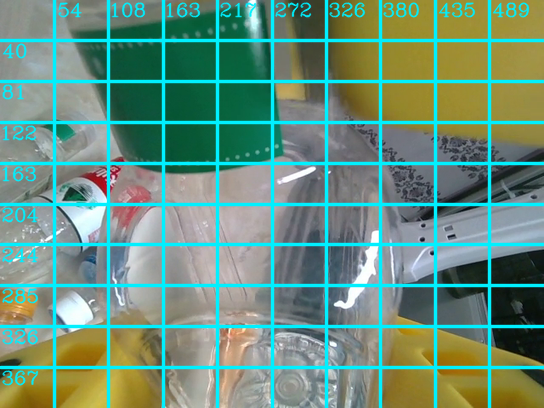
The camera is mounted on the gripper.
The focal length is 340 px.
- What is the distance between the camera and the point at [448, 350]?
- 7.0 cm
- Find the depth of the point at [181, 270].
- 7.1 cm
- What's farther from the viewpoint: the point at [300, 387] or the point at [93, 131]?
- the point at [93, 131]
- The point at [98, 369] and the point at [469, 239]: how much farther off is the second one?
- 29.2 cm
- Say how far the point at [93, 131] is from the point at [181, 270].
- 34.6 cm
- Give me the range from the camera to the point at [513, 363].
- 6.4 cm
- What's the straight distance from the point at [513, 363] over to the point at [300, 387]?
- 4.2 cm
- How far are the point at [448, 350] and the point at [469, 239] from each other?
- 33.4 cm
